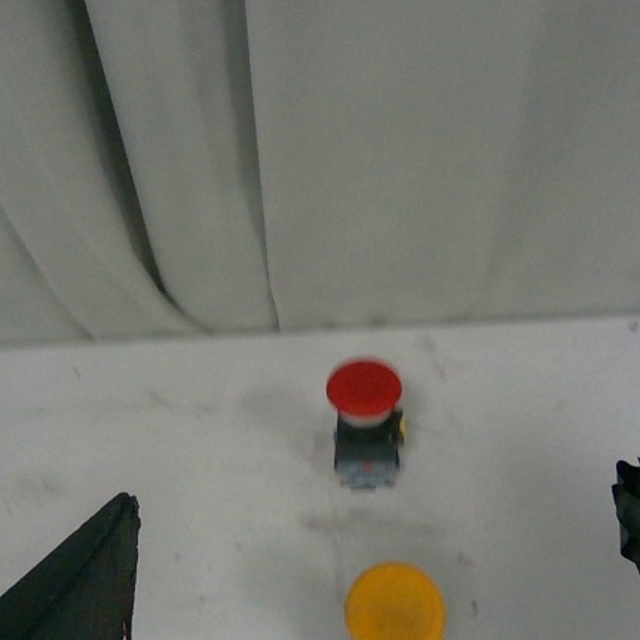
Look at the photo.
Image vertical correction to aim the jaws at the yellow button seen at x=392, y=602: down
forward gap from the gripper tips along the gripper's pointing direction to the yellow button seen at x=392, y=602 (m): 0.07
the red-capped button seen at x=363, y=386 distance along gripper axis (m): 0.18
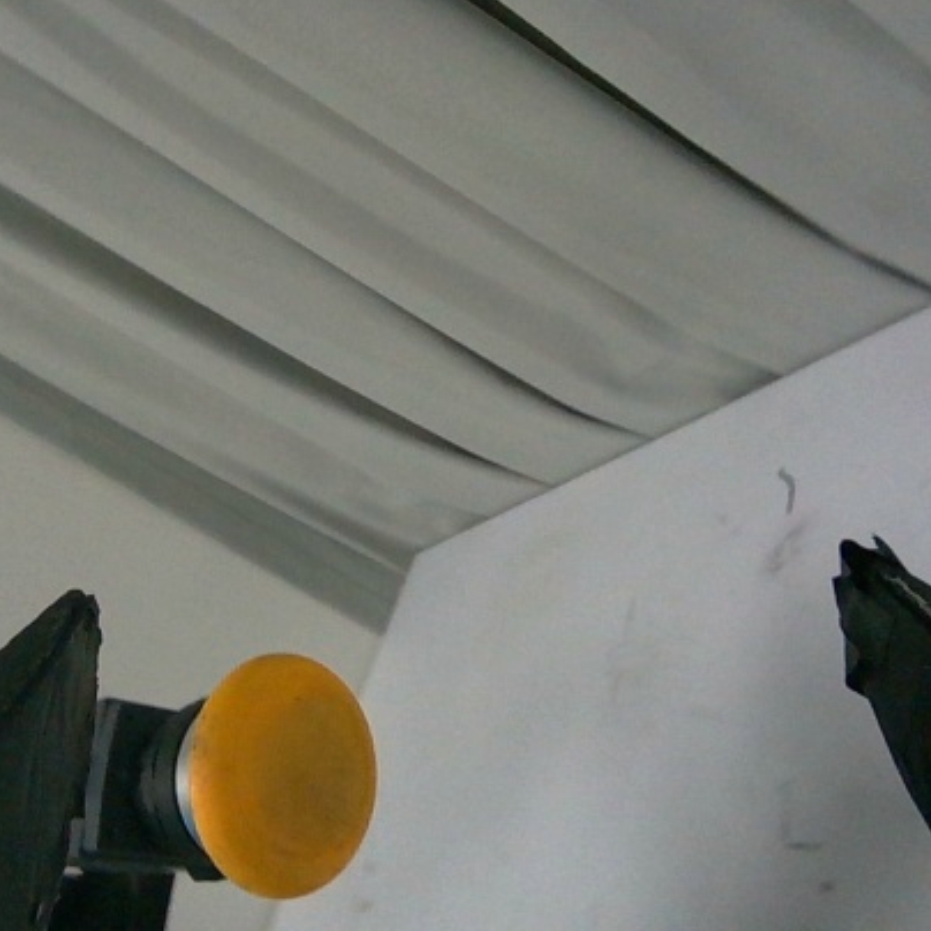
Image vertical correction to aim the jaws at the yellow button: down
